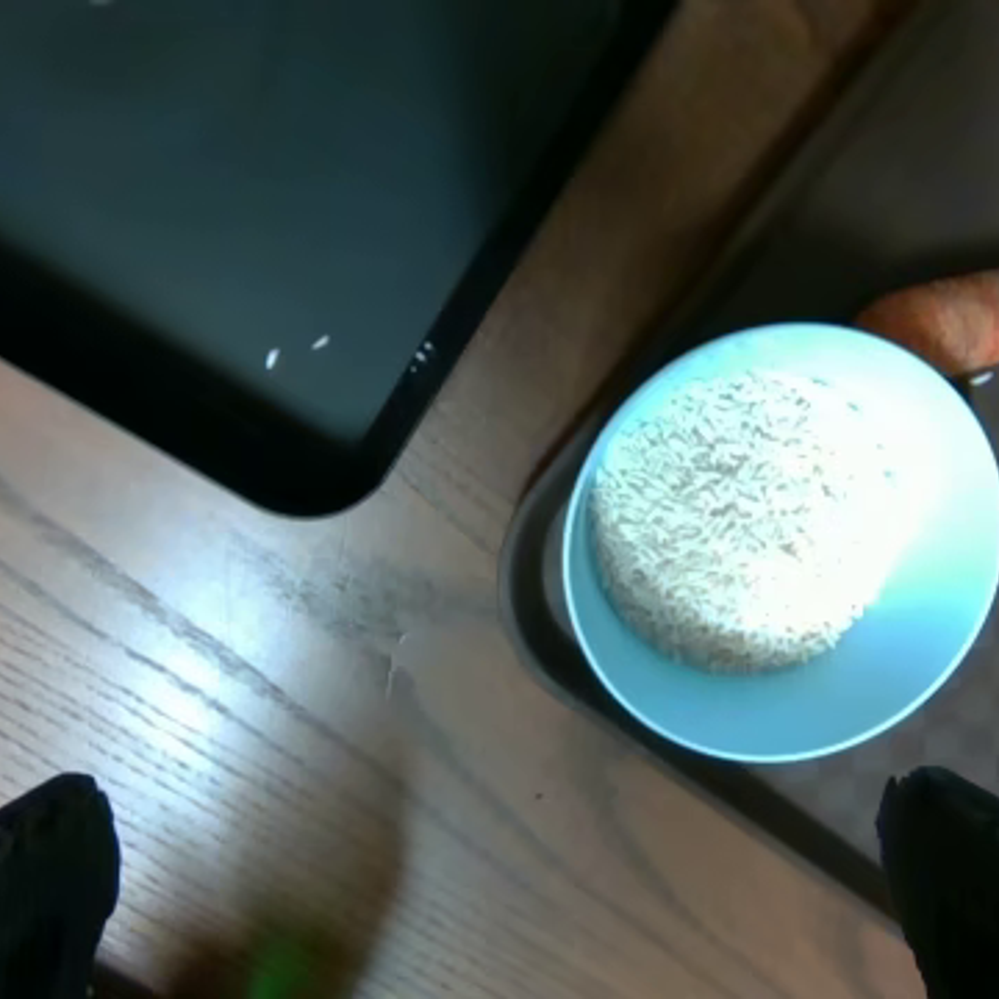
Question: Which way should the camera pan to bring the light-blue cup to the middle of the frame: left or right?
Answer: right

Question: Of two statements, 'the light-blue cup is left of the centre' and 'the light-blue cup is right of the centre', which is true, the second or the first?
Answer: the second

